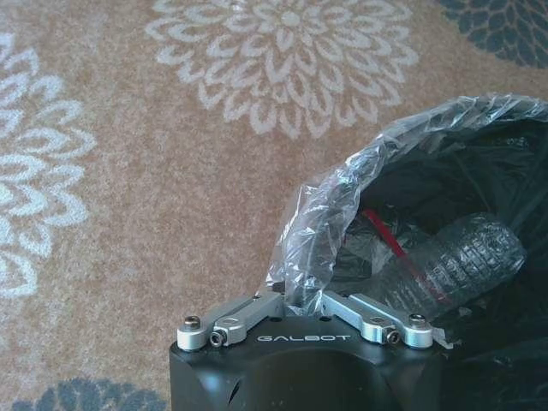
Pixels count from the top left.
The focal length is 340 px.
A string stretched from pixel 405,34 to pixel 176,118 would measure forty-two centimetres.
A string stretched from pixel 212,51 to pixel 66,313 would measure forty-one centimetres.
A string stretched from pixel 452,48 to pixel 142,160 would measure fifty-six centimetres.
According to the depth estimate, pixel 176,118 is forty-seven centimetres from the camera.
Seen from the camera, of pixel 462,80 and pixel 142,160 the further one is pixel 462,80.
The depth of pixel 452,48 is fifty-nine centimetres.
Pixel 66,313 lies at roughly thirty-eight centimetres from the camera.
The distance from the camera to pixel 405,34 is fifty-eight centimetres.
